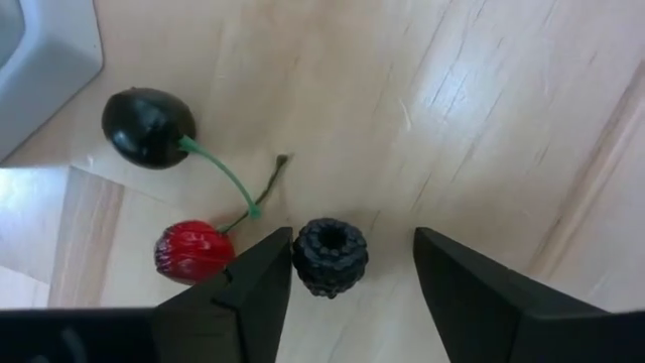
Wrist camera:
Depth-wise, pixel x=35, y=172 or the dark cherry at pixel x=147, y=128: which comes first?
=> the dark cherry at pixel x=147, y=128
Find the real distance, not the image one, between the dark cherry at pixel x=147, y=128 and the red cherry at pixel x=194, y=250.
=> 1.6 in
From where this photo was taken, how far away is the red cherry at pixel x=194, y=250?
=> 4.3 in
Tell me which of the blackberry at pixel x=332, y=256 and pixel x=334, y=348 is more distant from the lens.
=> pixel x=334, y=348
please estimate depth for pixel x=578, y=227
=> 4.7 in
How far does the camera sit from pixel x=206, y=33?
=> 4.6 in
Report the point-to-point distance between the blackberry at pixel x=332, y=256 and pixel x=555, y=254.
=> 3.4 in
